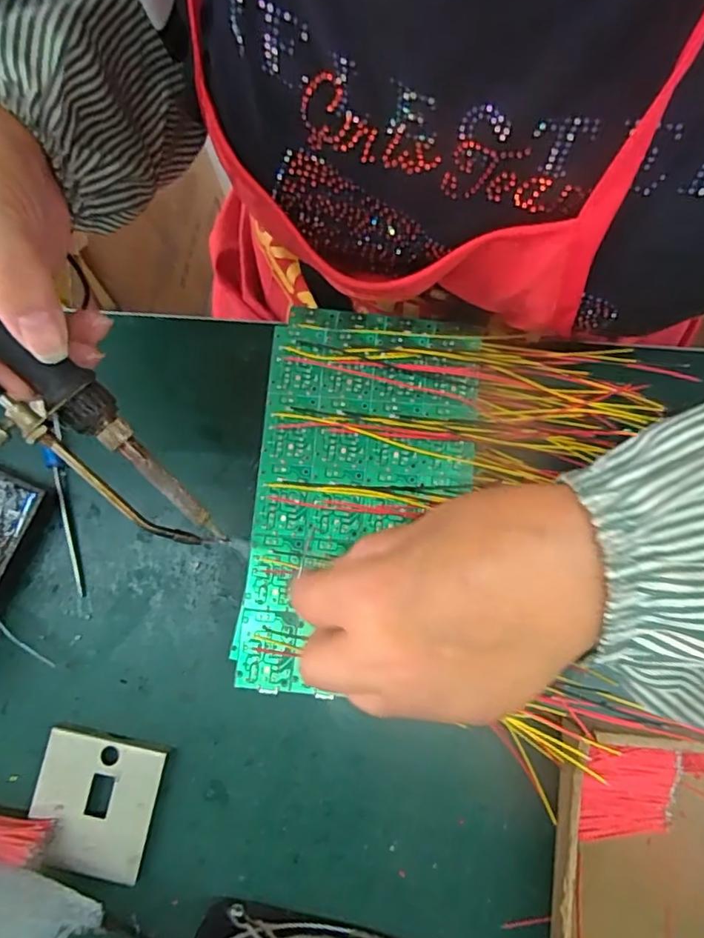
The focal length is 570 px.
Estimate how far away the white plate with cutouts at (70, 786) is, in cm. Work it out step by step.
Endpoints: (108, 736), (74, 873)
Real size: about 7.3 cm
Apparent size = sqrt((108 - 74)^2 + (873 - 736)^2) = 141 px
Depth = focal length * real size / apparent size = 570 * 7.3 / 141 = 29.5 cm
